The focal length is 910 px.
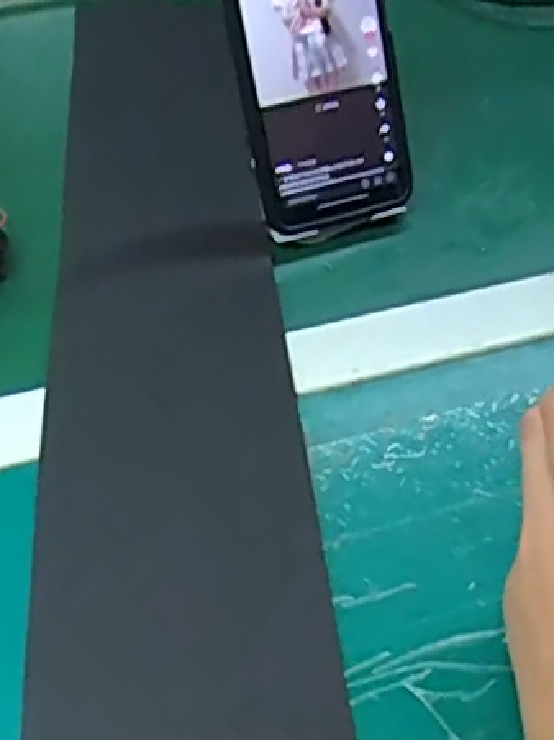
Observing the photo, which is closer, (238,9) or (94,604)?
(94,604)

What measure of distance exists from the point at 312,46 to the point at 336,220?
0.086 metres

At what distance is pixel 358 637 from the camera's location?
0.324m

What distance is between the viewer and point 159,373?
39.8 cm

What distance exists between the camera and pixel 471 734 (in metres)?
0.300

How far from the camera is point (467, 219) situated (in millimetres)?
501

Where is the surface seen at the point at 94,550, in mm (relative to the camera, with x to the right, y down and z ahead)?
(-67, 66, 335)

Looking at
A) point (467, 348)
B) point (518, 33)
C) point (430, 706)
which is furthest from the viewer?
point (518, 33)

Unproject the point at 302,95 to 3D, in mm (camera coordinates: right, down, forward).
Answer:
(13, -136, 457)

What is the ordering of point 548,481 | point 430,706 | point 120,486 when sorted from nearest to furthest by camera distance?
point 548,481
point 430,706
point 120,486

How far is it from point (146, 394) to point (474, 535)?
5.81 inches

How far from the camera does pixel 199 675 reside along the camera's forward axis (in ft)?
1.016

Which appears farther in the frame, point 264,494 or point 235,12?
point 235,12

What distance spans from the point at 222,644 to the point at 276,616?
0.074 ft

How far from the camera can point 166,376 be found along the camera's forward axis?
1.304 ft

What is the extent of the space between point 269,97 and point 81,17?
0.849 ft

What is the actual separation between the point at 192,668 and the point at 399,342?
0.174m

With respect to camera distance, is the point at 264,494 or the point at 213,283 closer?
the point at 264,494

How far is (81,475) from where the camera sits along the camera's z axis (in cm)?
36.2

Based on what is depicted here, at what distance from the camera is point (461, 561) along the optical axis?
0.345 meters

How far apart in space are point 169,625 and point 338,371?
5.52 inches

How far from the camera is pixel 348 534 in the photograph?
35.2cm

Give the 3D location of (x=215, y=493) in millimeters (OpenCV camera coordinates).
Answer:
(-24, 48, 356)
